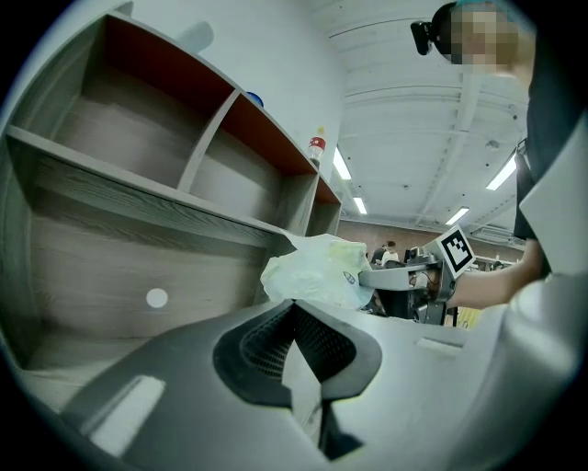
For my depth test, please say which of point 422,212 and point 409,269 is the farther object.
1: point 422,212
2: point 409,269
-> 1
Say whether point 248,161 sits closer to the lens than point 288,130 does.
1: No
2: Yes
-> 2
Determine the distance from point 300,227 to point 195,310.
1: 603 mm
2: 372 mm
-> 2
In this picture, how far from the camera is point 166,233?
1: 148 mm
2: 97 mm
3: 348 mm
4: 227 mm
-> 4
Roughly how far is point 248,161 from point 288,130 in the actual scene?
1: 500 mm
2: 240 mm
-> 2
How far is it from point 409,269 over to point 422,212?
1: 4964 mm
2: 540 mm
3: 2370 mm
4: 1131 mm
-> 1
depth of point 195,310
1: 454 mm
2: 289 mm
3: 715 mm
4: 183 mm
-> 2
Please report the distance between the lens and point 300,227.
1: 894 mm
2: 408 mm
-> 2
